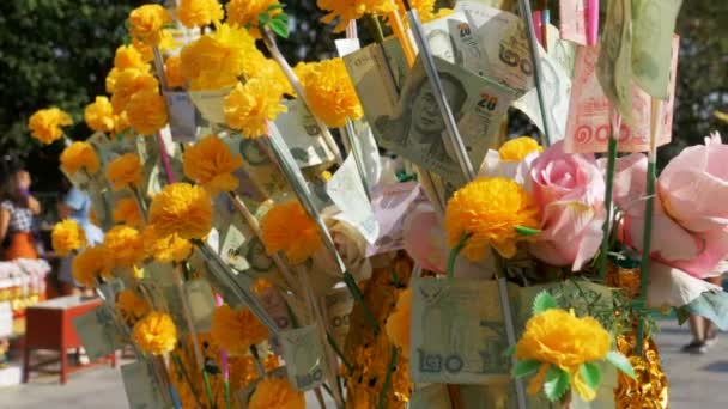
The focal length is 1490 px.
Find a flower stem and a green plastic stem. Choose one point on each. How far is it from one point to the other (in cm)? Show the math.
Flower stem: pixel (647, 246), depth ≈ 121.3 cm
Green plastic stem: pixel (608, 209), depth ≈ 119.9 cm
Offset in the image plane ≈ 4.5 cm
Depth offset = 121.3 − 119.9 = 1.4 cm
Distance = √(offset in the image plane² + depth offset²) = √(4.5² + 1.4²) = 4.7 cm
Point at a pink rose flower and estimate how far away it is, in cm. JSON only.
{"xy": [566, 206], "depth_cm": 117.0}
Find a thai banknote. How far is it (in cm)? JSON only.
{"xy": [429, 122], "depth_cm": 122.4}
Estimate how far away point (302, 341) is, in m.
1.483
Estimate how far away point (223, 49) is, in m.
1.441
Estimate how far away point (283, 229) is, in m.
1.462
